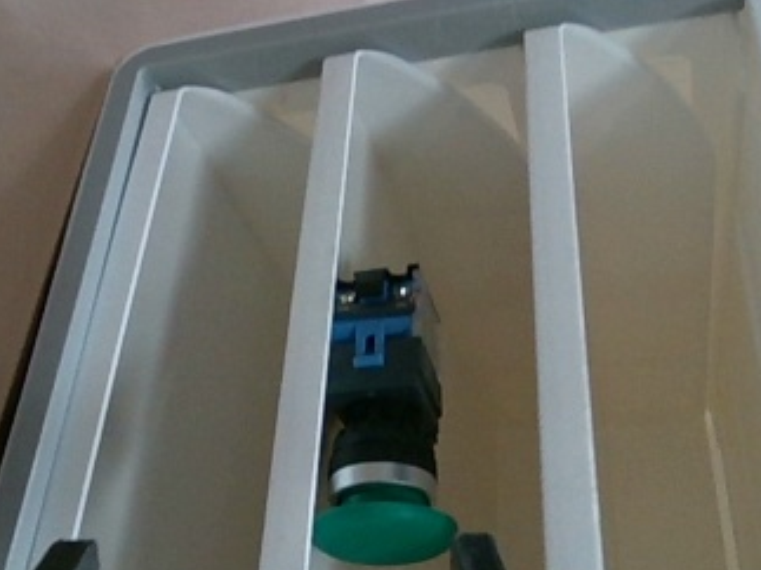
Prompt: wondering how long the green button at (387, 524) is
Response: 3.7cm

